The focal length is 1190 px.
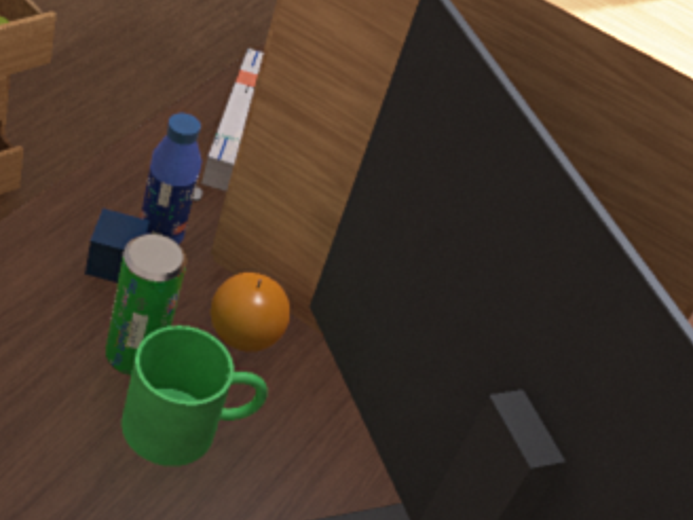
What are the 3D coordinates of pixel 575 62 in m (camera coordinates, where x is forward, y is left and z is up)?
(0.861, -0.162, 0.140)

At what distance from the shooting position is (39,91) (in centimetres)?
267.7

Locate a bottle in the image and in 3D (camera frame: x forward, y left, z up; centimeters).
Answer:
(172, 178), at (110.9, 16.4, 7.6)

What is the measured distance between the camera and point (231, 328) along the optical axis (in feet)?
3.510

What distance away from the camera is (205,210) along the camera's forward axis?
1.229 metres

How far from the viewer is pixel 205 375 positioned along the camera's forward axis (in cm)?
102.6

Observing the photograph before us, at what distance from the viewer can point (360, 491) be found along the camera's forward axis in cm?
103.8

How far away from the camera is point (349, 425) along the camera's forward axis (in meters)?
1.084

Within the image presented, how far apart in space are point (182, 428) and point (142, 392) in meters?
0.045

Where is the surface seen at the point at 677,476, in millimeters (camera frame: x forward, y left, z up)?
(663, -175, -115)

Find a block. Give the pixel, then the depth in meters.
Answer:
[113, 244], 1.096 meters

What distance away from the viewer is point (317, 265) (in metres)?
1.105

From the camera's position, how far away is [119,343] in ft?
3.369
